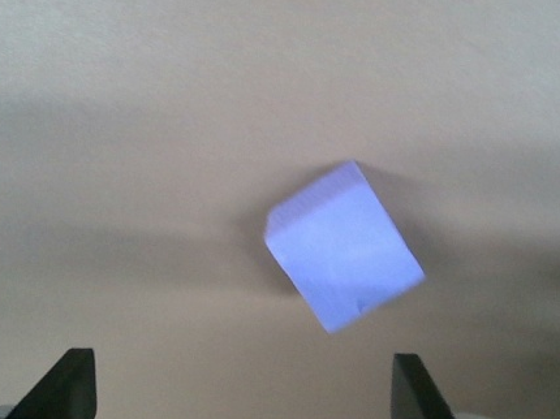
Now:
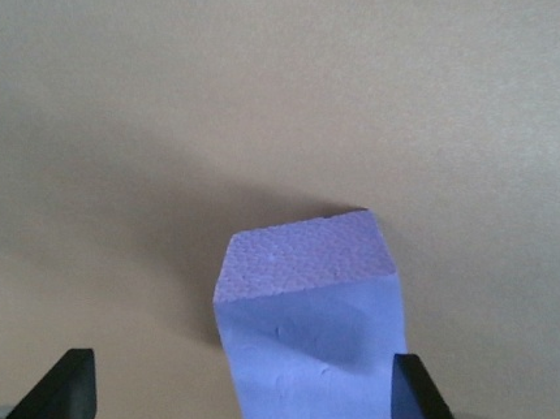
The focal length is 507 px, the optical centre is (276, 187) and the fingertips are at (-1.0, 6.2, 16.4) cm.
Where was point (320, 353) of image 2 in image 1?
[343, 248]
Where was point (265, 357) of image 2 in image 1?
[310, 264]
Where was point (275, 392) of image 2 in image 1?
[327, 287]
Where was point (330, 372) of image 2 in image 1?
[354, 258]
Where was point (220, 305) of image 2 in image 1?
[272, 246]
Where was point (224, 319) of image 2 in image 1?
[277, 252]
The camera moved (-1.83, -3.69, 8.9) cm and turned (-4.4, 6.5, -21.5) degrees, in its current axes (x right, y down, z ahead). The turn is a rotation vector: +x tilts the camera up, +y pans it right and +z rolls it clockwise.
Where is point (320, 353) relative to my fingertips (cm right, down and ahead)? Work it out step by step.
In image 1: (343, 248)
Lens distortion: small
Without the rotation = (343, 248) rotated by (4.4, -6.5, 21.5) degrees = (267, 219)
Parallax in y = 219 − 353 = -134 px
Pixels from centre = 219 − 187 = 32 px
Depth = (focal length × move down − pixels from centre × move ahead) / parallax = (507 × (-3.69) − 32 × 8.9) / (-134) = (-1870.83 − 284.8) / (-134) = -2155.63 / (-134) = 16.1 cm
Right of the camera = (x − centre x) × depth / focal length = (320 − 276) × 16.1 / 507 = 1.4 cm
Down from the camera = (y − centre y) × depth / focal length = (353 − 187) × 16.1 / 507 = 5.3 cm
From the fingertips = (right, down, depth) − fingertips = (1.4, 5.3, 16.1) − (-1.0, 6.2, 16.4) = (2.4, -0.9, -0.3) cm
Between the fingers? maybe
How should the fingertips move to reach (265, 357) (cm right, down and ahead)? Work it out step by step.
In image 1: (310, 264)
Lens distortion: small
Without the rotation = (310, 264) rotated by (4.4, -6.5, 21.5) degrees = (230, 222)
Parallax in y = 222 − 357 = -135 px
Pixels from centre = 222 − 187 = 35 px
Depth = (focal length × move down − pixels from centre × move ahead) / parallax = (507 × (-3.69) − 35 × 8.9) / (-135) = (-1870.83 − 311.5) / (-135) = -2182.33 / (-135) = 16.2 cm
Right of the camera = (x − centre x) × depth / focal length = (265 − 276) × 16.2 / 507 = -0.4 cm
Down from the camera = (y − centre y) × depth / focal length = (357 − 187) × 16.2 / 507 = 5.4 cm
From the fingertips = (right, down, depth) − fingertips = (-0.4, 5.4, 16.2) − (-1.0, 6.2, 16.4) = (0.6, -0.8, -0.2) cm
Between the fingers? yes
